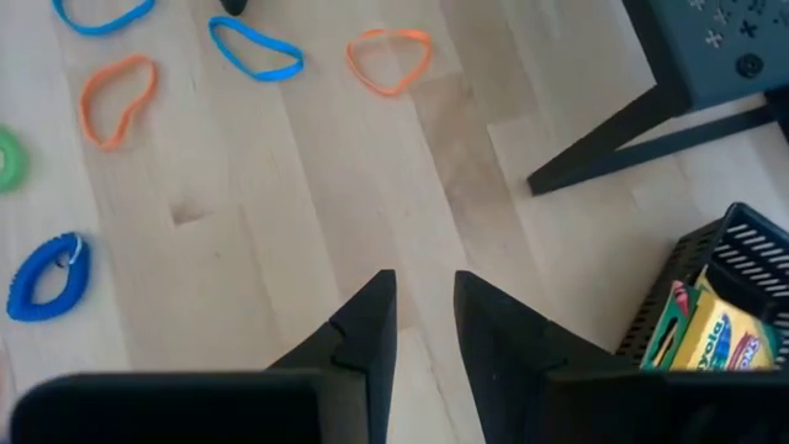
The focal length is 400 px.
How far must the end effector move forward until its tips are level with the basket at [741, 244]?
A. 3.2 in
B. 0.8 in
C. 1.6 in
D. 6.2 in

D

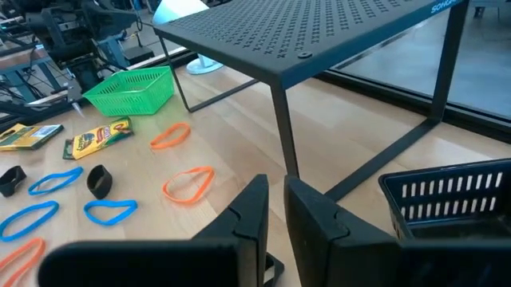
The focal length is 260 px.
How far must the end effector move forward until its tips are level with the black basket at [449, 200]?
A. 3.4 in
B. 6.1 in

A

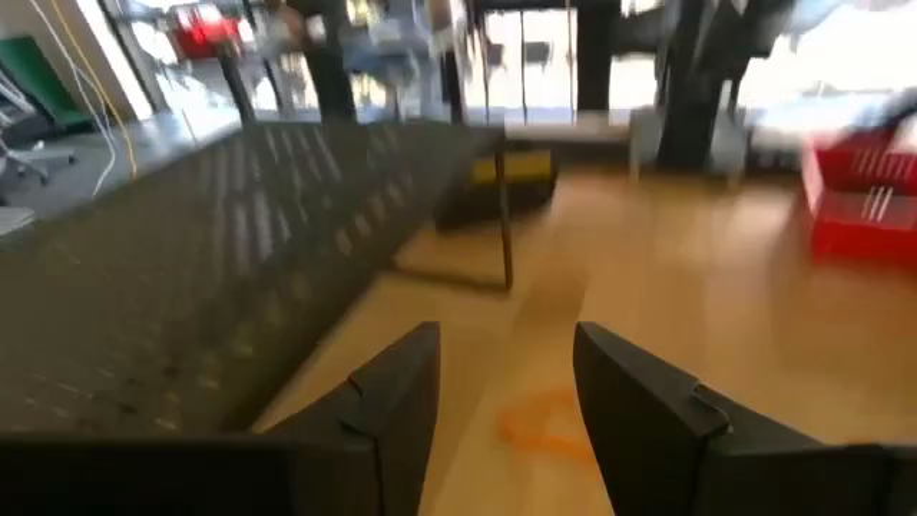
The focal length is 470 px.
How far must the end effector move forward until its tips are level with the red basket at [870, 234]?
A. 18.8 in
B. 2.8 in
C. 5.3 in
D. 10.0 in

D

